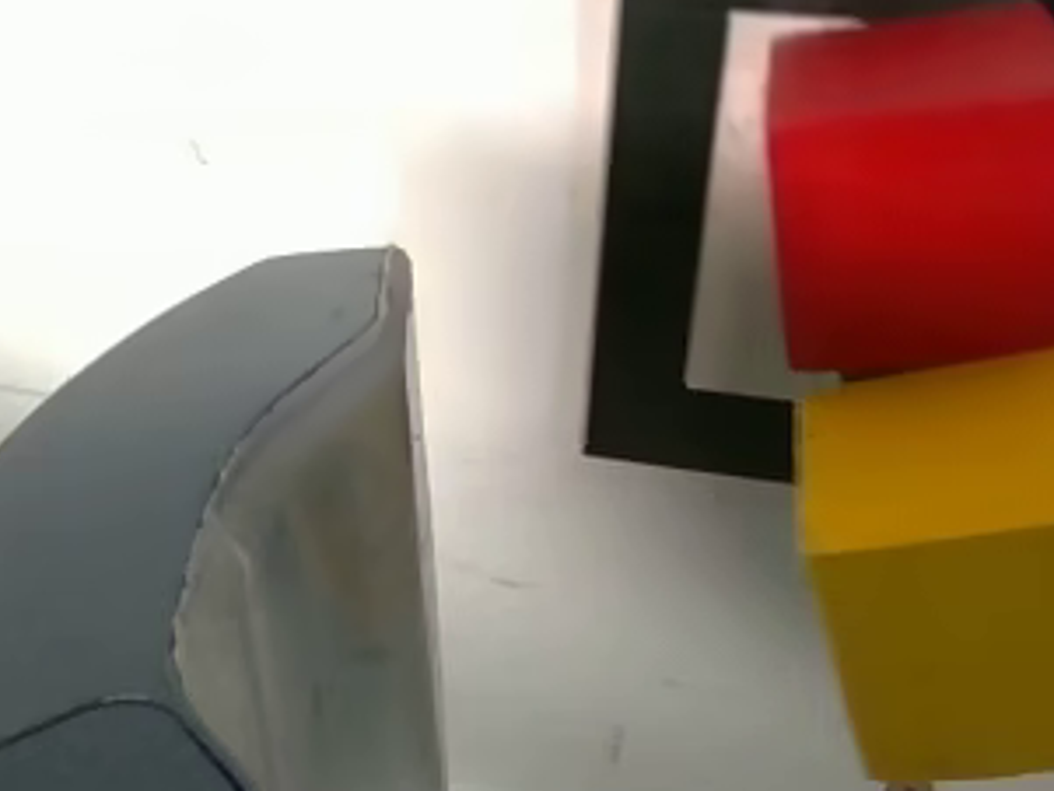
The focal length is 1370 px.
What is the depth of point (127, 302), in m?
0.274
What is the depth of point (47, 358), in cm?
28.7
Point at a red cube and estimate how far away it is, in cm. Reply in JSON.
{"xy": [922, 141], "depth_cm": 17.7}
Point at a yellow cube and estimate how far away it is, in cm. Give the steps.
Position in the image: (971, 495)
Edges: (950, 370), (1015, 771)
Span in pixels = sqrt((1015 - 950)^2 + (771 - 370)^2) = 406 px
Real span ≈ 5.4 cm
Depth = focal length * real span / span in pixels = 1370 * 5.4 / 406 = 18.2 cm
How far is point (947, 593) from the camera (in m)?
0.169
